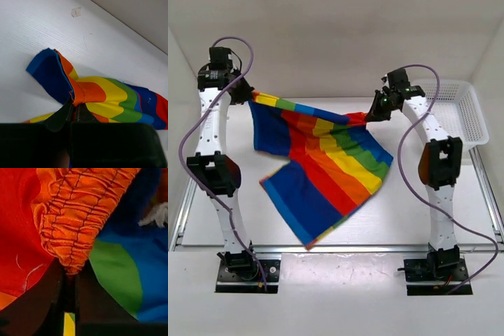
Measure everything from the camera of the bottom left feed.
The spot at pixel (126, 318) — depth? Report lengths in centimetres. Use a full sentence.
The camera is separated from the spot at pixel (126, 318) by 8.0 cm.
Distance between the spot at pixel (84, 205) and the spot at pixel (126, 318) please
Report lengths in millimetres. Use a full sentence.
As the crow flies, the spot at pixel (84, 205) to the spot at pixel (126, 318) is 58 mm.
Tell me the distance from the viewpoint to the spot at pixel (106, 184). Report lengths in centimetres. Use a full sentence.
The spot at pixel (106, 184) appears at a camera distance of 13.0 cm.
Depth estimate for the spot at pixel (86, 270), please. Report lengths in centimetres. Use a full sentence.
Seen from the camera, the spot at pixel (86, 270) lies at a depth of 11.7 cm.
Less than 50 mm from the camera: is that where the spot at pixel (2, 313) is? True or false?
False.
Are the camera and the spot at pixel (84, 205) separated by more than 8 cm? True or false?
True.
